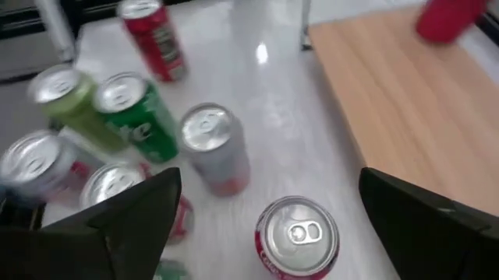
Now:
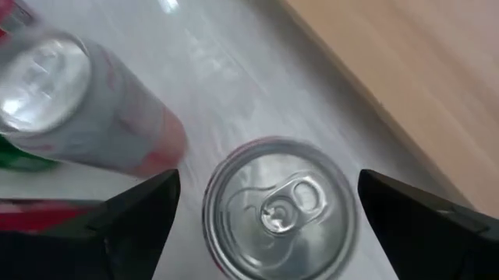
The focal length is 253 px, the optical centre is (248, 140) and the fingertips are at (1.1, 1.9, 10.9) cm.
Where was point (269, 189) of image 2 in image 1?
[297, 221]
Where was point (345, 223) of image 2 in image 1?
[328, 250]
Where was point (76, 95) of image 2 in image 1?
[223, 139]
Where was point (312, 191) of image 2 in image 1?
[316, 230]
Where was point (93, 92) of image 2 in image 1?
[230, 141]
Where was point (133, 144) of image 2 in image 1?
[226, 170]
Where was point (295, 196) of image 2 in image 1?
[307, 229]
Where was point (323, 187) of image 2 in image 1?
[322, 229]
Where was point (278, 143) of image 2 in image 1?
[309, 201]
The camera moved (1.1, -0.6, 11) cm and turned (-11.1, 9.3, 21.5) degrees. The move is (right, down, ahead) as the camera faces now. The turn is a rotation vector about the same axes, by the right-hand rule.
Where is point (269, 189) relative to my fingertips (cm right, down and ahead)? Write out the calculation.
Same point in image 1: (297, 221)
Lens distortion: small
Without the rotation = (297, 221) rotated by (11.1, -9.3, -21.5) degrees = (271, 155)
Disparity in y = 155 − 189 = -34 px
Pixels from centre = 155 − 140 = 15 px
Depth = (focal length × move down − pixels from centre × move ahead) / disparity = (253 × (-0.6) − 15 × 11) / (-34) = (-151.8 − 165) / (-34) = -316.8 / (-34) = 9.3 cm
Right of the camera = (x − centre x) × depth / focal length = (269 − 248) × 9.3 / 253 = 0.8 cm
Down from the camera = (y − centre y) × depth / focal length = (189 − 140) × 9.3 / 253 = 1.8 cm
From the fingertips = (right, down, depth) − fingertips = (0.8, 1.8, 9.3) − (1.1, 1.9, 10.9) = (-0.3, -0.1, -1.6) cm
Between the fingers? yes
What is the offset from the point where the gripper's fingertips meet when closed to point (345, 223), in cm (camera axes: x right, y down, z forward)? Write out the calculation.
Same point in image 1: (328, 250)
Lens distortion: small
Without the rotation = (328, 250) rotated by (11.1, -9.3, -21.5) degrees = (305, 168)
Disparity in y = 168 − 223 = -55 px
Pixels from centre = 168 − 140 = 28 px
Depth = (focal length × move down − pixels from centre × move ahead) / disparity = (253 × (-0.6) − 28 × 11) / (-55) = (-151.8 − 308) / (-55) = -459.8 / (-55) = 8.4 cm
Right of the camera = (x − centre x) × depth / focal length = (345 − 248) × 8.4 / 253 = 3.2 cm
Down from the camera = (y − centre y) × depth / focal length = (223 − 140) × 8.4 / 253 = 2.8 cm
From the fingertips = (right, down, depth) − fingertips = (3.2, 2.8, 8.4) − (1.1, 1.9, 10.9) = (2.1, 0.9, -2.5) cm
Between the fingers? maybe
